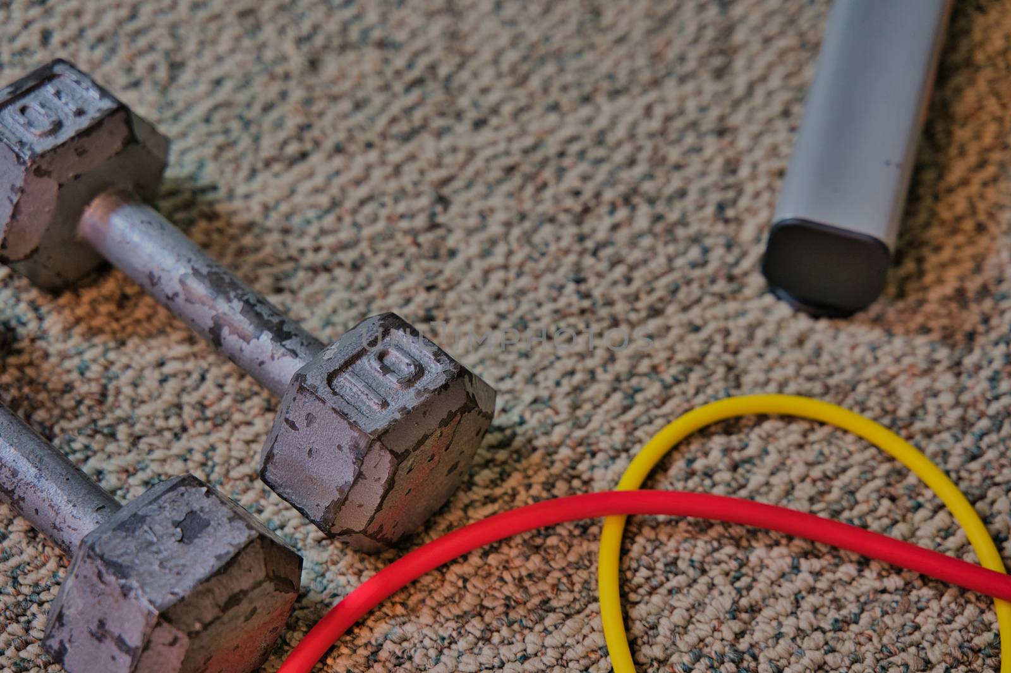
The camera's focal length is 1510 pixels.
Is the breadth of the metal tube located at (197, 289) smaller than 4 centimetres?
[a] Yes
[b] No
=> a
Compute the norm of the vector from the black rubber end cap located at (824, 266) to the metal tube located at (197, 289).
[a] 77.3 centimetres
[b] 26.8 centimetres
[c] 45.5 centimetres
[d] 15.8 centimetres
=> b
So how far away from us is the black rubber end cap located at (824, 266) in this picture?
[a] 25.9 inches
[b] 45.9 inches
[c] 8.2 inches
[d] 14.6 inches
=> a
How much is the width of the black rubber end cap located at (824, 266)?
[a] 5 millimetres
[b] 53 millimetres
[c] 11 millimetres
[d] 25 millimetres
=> b
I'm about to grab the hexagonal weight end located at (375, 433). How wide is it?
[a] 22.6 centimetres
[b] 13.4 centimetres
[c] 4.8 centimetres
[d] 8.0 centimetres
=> d
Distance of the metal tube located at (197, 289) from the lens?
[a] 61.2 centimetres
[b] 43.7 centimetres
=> a
